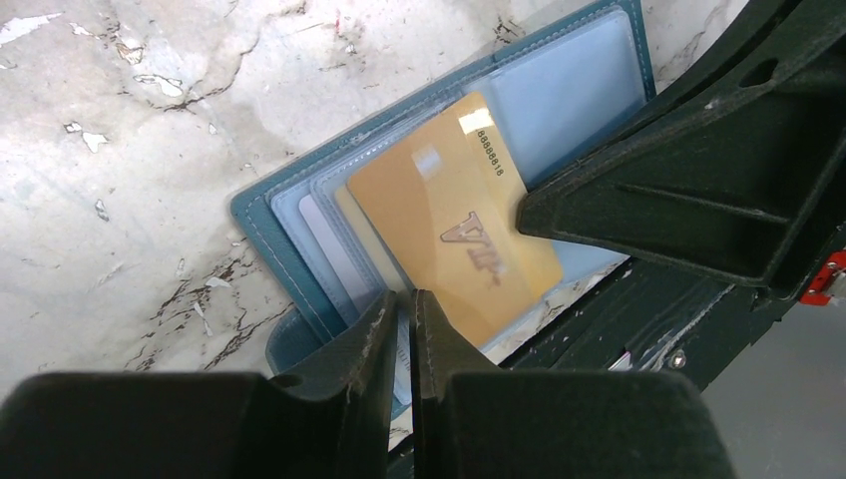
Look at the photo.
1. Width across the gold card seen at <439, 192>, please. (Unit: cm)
5.4 cm
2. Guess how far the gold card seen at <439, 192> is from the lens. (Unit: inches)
5.8 in
